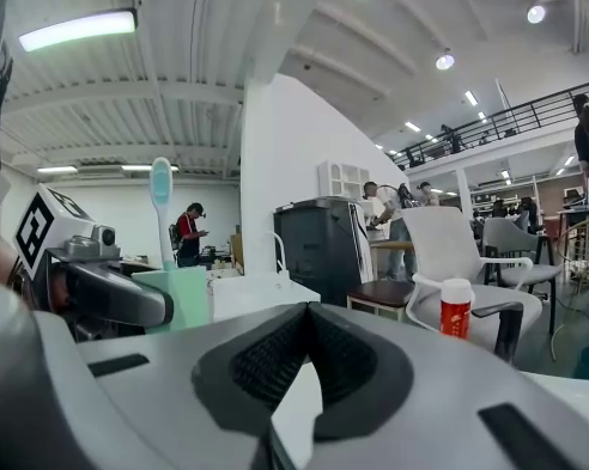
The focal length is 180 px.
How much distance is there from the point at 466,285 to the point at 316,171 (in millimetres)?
2653

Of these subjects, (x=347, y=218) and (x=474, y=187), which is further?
(x=474, y=187)

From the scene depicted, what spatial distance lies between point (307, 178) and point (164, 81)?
2.236 meters

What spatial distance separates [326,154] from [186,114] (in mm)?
2262

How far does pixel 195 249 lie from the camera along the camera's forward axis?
2493mm

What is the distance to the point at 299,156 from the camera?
8.292ft

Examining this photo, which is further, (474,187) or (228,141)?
(474,187)

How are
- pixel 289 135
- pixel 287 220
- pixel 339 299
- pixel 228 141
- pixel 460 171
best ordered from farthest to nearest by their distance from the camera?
pixel 460 171, pixel 228 141, pixel 289 135, pixel 287 220, pixel 339 299

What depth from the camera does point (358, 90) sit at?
14.971ft

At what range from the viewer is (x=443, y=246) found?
2.301ft

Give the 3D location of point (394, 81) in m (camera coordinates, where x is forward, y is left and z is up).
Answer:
(4.141, -3.220, 4.979)

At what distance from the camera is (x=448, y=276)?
0.660 m

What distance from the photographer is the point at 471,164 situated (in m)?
3.359

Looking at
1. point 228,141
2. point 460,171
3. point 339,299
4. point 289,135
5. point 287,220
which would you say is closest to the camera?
point 339,299

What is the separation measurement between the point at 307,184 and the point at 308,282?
1709 millimetres

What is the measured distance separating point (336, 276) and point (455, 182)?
5973 millimetres

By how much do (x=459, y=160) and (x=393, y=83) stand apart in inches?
132.07

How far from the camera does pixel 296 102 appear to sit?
2.525 metres

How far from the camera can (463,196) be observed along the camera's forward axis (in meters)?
3.692

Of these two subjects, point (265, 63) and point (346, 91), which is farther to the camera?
point (346, 91)

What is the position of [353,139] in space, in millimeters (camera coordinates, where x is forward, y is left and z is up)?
(3047, -1124, 1830)

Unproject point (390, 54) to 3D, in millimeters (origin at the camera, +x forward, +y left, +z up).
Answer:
(3104, -2576, 4928)

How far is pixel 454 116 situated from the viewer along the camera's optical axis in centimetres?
358.8
